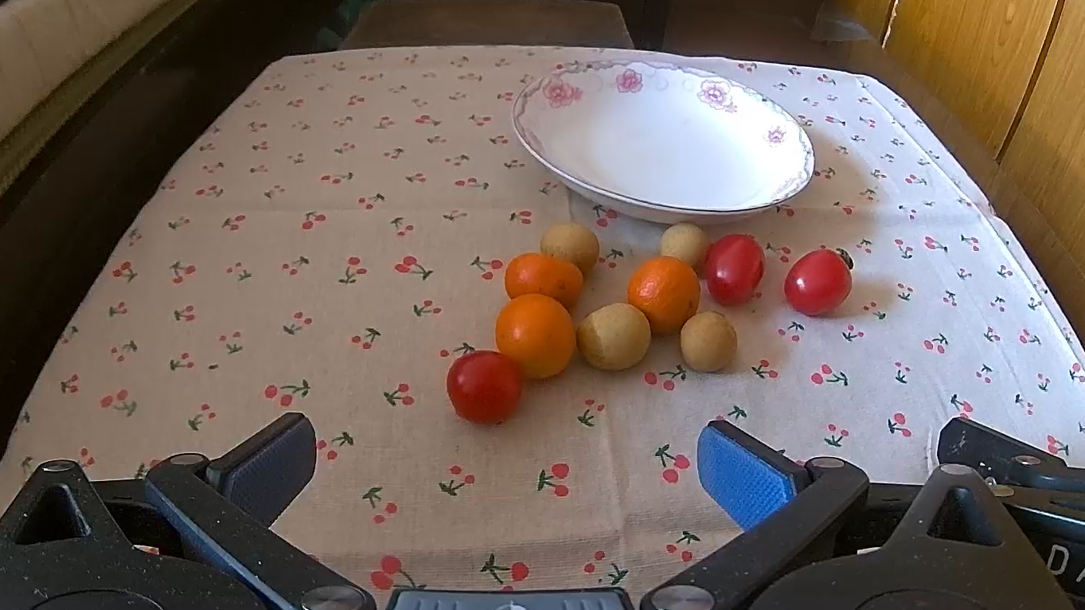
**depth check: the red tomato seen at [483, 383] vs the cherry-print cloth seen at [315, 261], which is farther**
cherry-print cloth

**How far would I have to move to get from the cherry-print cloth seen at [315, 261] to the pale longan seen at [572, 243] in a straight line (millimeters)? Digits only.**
130

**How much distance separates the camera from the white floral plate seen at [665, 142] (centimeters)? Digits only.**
37.7

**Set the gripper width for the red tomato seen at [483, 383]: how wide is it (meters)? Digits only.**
0.028

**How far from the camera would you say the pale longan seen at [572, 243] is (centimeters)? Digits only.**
28.0

